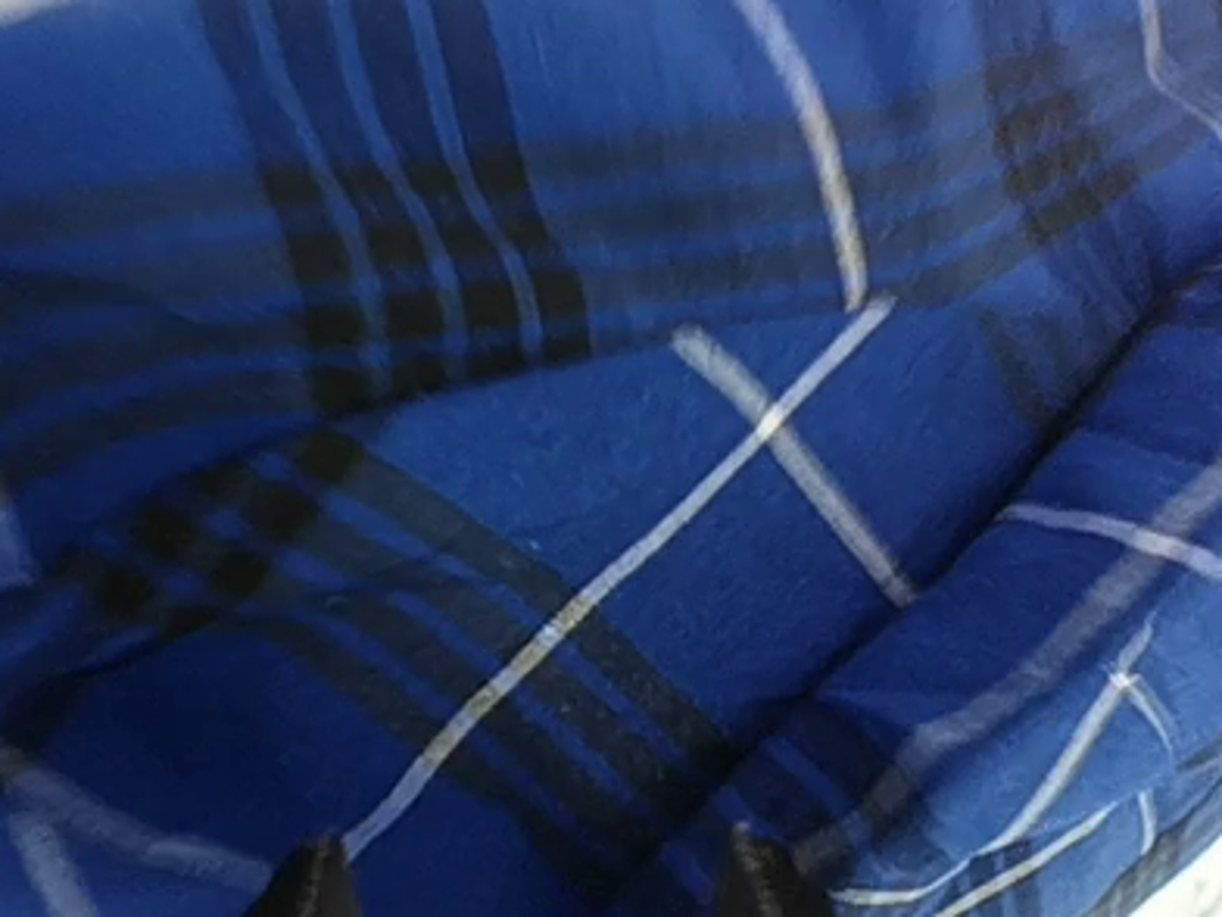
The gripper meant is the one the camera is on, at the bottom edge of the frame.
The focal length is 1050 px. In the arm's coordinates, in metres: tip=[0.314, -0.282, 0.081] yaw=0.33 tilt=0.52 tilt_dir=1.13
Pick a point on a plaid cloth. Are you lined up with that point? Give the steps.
Plaid cloth: pixel (877, 388)
Spot straight below the gripper: (400, 702)
Gap right in the picture: about 0.075 m
Gap up in the picture: about 0.041 m
Picture right, in the arm's axes = (cos(yaw), sin(yaw)) = (cos(0.33), sin(0.33)) = (0.946, 0.324)
Picture up, in the arm's axes = (-sin(yaw), cos(yaw)) = (-0.324, 0.946)
Move = gap right * picture right + gap up * picture up = 0.075 * (0.946, 0.324) + 0.041 * (-0.324, 0.946) = (0.058, 0.063) m
Target = tip + move = (0.314, -0.282) + (0.058, 0.063) = (0.372, -0.219) m
Distance to move = sqrt(0.058^2 + 0.063^2) = 0.086 m
Lined up (within 0.02 m)? 0.086 >= 0.02, so no
